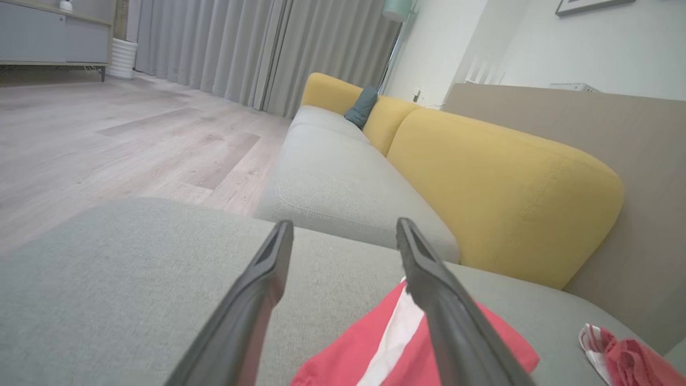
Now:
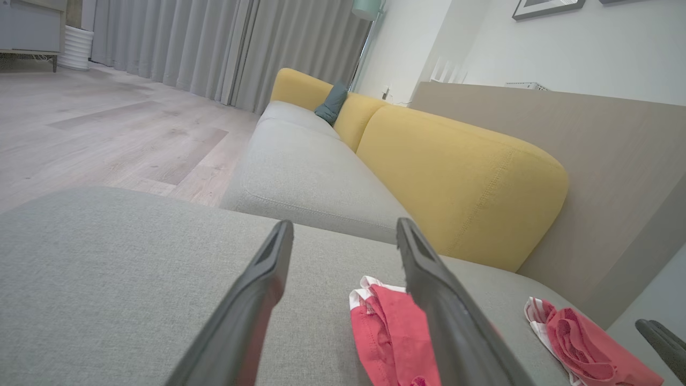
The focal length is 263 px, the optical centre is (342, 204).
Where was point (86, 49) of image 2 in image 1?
[131, 59]
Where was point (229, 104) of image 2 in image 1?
[261, 109]
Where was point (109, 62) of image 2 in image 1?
[151, 72]
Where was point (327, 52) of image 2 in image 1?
[356, 56]
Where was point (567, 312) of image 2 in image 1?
[630, 343]
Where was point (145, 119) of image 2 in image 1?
[184, 125]
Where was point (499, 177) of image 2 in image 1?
[547, 188]
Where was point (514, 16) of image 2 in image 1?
[558, 12]
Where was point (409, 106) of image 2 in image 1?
[443, 109]
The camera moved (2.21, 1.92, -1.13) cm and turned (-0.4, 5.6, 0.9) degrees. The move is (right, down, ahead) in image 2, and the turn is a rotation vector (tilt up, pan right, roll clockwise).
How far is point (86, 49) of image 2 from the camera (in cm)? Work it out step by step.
Match in image 1: (131, 59)
Lens distortion: too large to triangulate
Depth ≈ 231.8 cm
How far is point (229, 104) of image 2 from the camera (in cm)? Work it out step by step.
Match in image 1: (261, 109)
Lens distortion: small
Corrected for the turn = (261, 109) rotated by (0.4, -5.6, -0.9) degrees = (230, 105)
Shift in x = 230 − 229 = 1 px, too small to triangulate
Depth ≈ 337.4 cm
